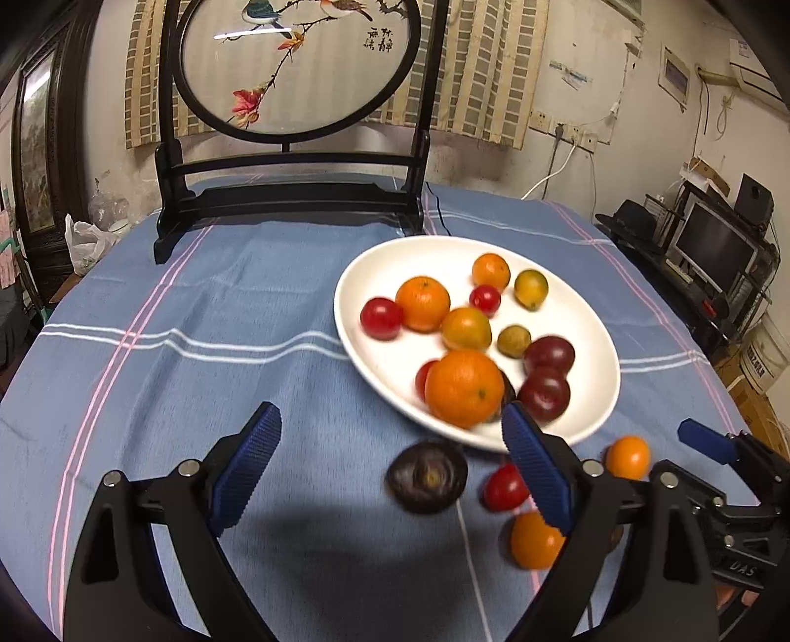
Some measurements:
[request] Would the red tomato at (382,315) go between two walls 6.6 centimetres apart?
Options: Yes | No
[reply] Yes
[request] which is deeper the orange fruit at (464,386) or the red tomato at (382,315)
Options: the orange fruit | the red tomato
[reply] the red tomato
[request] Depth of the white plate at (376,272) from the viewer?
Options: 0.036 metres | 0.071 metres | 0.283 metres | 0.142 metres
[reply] 0.283 metres
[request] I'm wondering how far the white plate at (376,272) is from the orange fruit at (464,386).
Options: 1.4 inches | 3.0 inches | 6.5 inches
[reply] 6.5 inches
